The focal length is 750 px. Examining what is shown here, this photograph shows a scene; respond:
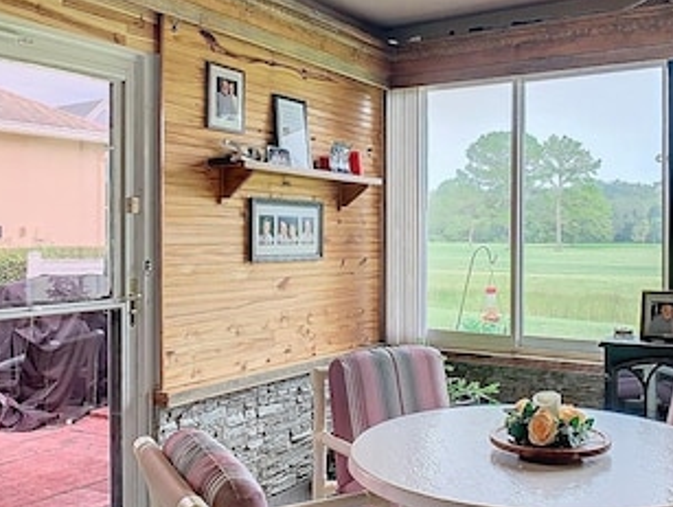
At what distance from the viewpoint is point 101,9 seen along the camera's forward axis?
320 centimetres

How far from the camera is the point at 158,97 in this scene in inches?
136

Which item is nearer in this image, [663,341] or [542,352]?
[663,341]

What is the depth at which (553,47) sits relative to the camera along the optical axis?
4268 mm

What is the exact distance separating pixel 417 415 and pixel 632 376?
160cm

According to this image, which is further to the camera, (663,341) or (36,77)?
(663,341)

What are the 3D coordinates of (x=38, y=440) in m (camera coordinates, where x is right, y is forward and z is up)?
(-1.21, 3.21, -0.77)

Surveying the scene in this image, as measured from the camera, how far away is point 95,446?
3.38 metres

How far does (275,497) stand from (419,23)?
3.01 m

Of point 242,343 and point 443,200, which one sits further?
point 443,200

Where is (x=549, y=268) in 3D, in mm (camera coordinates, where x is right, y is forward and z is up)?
(1294, 4428, -94)

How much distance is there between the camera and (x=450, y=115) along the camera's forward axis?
15.7 ft

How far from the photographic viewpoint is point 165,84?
346 centimetres

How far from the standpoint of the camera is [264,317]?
4.02 m

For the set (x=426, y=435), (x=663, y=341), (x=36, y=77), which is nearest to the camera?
(x=426, y=435)

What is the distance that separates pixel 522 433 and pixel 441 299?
8.87 feet

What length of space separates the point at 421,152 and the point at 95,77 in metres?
2.18

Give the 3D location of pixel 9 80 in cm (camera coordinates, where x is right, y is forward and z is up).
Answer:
(-122, 297, 66)

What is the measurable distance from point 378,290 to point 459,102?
1.33 m

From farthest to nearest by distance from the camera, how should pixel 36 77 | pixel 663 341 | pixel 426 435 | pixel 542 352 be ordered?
pixel 542 352 > pixel 663 341 > pixel 36 77 > pixel 426 435

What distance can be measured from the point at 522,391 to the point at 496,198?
1.20m

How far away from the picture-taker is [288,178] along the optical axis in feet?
13.6

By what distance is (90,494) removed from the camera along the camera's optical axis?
3.38 m
